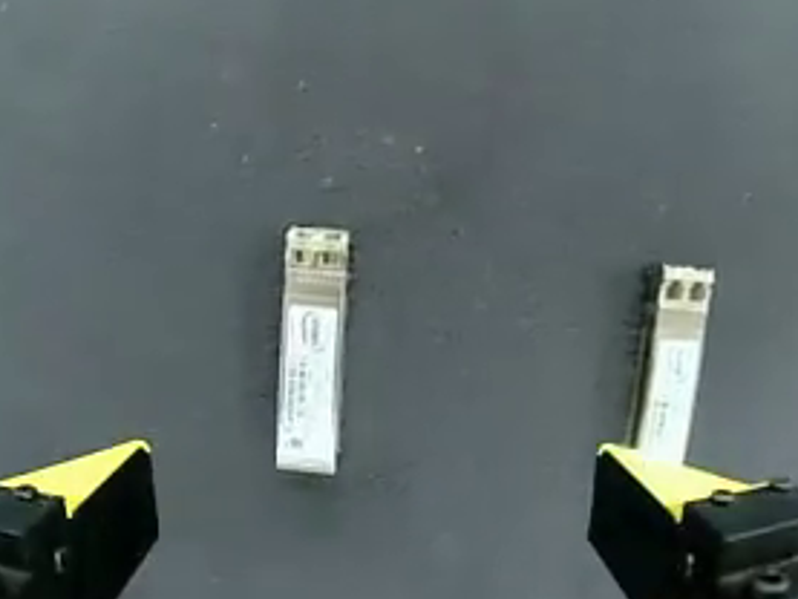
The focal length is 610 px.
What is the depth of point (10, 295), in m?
0.14
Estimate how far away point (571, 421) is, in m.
0.14
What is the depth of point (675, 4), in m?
0.14
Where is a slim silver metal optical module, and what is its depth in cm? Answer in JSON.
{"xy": [315, 312], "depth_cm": 13.6}
